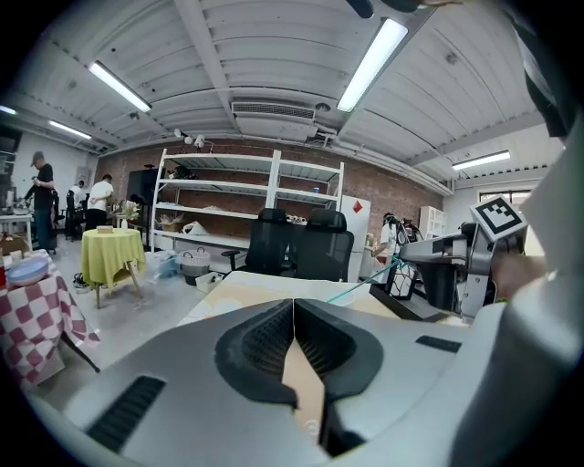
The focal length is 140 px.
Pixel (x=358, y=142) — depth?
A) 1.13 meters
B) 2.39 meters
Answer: B)
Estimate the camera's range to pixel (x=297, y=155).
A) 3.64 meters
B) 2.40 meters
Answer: B)
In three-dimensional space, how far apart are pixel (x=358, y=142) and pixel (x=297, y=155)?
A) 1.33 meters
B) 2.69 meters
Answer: A)
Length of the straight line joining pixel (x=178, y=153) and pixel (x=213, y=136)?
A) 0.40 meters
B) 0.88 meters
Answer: B)
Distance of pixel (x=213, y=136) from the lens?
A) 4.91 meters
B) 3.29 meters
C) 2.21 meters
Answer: C)
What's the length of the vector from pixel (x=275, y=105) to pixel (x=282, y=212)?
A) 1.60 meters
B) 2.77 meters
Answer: A)
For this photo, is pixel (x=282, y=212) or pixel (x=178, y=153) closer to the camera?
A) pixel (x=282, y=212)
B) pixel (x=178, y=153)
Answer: A)
